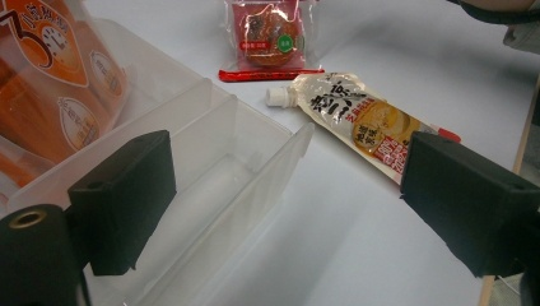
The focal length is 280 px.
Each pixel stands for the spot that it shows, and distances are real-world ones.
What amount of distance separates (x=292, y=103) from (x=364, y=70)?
0.407 feet

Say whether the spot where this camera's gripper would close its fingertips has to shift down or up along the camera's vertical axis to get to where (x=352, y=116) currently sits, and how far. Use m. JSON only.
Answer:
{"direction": "up", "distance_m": 0.035}

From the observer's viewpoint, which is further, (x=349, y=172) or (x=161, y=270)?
(x=349, y=172)

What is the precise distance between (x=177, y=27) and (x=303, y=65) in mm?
164

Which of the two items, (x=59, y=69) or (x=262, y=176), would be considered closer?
(x=262, y=176)

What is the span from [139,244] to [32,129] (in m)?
0.104

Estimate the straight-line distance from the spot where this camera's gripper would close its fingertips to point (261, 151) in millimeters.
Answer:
95

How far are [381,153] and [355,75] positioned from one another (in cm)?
12.6

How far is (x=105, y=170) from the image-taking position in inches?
2.88

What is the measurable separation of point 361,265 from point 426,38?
1.182ft

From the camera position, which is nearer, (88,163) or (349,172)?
(88,163)

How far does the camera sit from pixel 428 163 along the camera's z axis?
3.32 inches

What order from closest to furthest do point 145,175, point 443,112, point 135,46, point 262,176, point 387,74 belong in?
point 145,175
point 262,176
point 135,46
point 443,112
point 387,74

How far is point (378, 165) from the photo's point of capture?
0.752 ft

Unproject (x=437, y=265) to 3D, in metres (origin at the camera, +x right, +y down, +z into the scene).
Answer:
(0.117, 0.079, 0.192)

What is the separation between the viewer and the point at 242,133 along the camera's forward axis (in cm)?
20.6

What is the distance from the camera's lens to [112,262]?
0.228 ft

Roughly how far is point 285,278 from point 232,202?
9.7 centimetres

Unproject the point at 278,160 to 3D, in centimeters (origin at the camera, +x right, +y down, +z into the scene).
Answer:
(0.4, 0.3, 12.2)

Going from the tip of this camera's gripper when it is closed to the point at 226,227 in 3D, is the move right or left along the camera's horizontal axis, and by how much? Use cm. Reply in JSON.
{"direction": "left", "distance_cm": 2.8}

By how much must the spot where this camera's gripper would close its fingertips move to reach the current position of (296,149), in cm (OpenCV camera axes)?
(0.3, -0.4, 2.8)

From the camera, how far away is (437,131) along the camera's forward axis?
0.255 meters

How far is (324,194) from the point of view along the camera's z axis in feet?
0.712

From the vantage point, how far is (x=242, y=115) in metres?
0.194

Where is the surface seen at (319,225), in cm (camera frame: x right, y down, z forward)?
(3.6, 5.2, 20.1)

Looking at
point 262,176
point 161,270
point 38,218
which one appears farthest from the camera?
point 161,270

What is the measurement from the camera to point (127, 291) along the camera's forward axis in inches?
6.24
